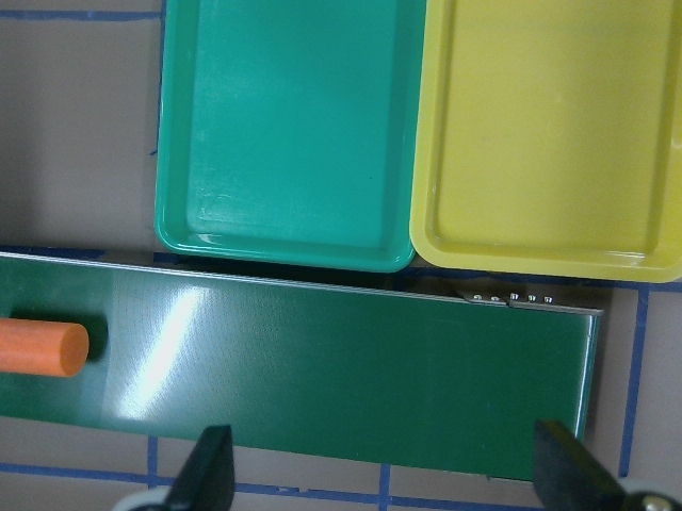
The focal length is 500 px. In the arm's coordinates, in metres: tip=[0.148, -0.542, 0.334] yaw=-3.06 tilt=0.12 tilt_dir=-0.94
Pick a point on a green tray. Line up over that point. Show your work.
Green tray: pixel (290, 98)
Where the gripper would land: (377, 318)
Offset right in the image ≈ -0.079 m
Offset up in the image ≈ 0.208 m
Image right, in the arm's axes = (cos(yaw), sin(yaw)) = (cos(-3.06), sin(-3.06)) = (-0.997, -0.082)
Image up, in the arm's axes = (-sin(yaw), cos(yaw)) = (0.082, -0.997)
Move = offset right × image right + offset up × image up = -0.079 × (-0.997, -0.082) + 0.208 × (0.082, -0.997) = (0.096, -0.201) m
Target = tip + move = (0.148, -0.542) + (0.096, -0.201) = (0.244, -0.743) m
Distance to move = √(0.096² + (-0.201)²) = 0.223 m
Lined up to begin with (within 0.02 m)? 0.223 ≥ 0.02, so no
